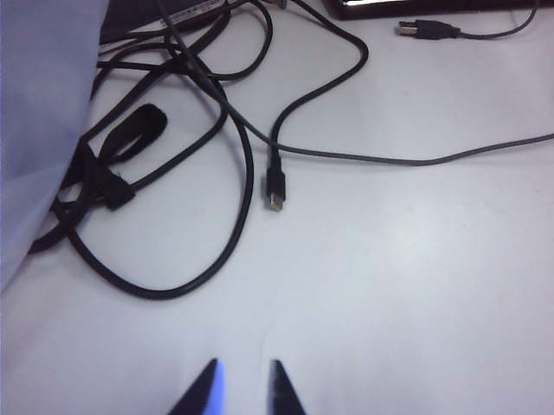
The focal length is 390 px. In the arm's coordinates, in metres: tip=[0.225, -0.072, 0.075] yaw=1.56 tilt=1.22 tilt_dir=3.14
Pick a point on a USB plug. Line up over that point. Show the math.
USB plug: pixel (428, 29)
Going straight down, the gripper lands: below the picture
Gap right in the picture ≈ 0.109 m
Gap up in the picture ≈ 0.257 m
Picture right, in the arm's axes = (cos(yaw), sin(yaw)) = (cos(1.56), sin(1.56)) = (0.011, 1.000)
Picture up, in the arm's axes = (-sin(yaw), cos(yaw)) = (-1.000, 0.011)
Move = gap right * picture right + gap up * picture up = 0.109 * (0.011, 1.000) + 0.257 * (-1.000, 0.011) = (-0.256, 0.112) m
New position = tip + move = (0.225, -0.072) + (-0.256, 0.112) = (-0.031, 0.040) m
Length of the move = sqrt((-0.256)^2 + 0.112^2) = 0.279 m
Lined up to begin with (within 0.02 m)? 0.279 >= 0.02, so no
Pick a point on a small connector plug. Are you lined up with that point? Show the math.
Small connector plug: pixel (274, 193)
Going straight down, the gripper lands: below the picture
Gap right in the picture ≈ 0.003 m
Gap up in the picture ≈ 0.098 m
Picture right, in the arm's axes = (cos(yaw), sin(yaw)) = (cos(1.56), sin(1.56)) = (0.011, 1.000)
Picture up, in the arm's axes = (-sin(yaw), cos(yaw)) = (-1.000, 0.011)
Move = gap right * picture right + gap up * picture up = 0.003 * (0.011, 1.000) + 0.098 * (-1.000, 0.011) = (-0.098, 0.004) m
New position = tip + move = (0.225, -0.072) + (-0.098, 0.004) = (0.127, -0.068) m
Length of the move = sqrt((-0.098)^2 + 0.004^2) = 0.098 m
Lined up (within 0.02 m)? 0.098 >= 0.02, so no
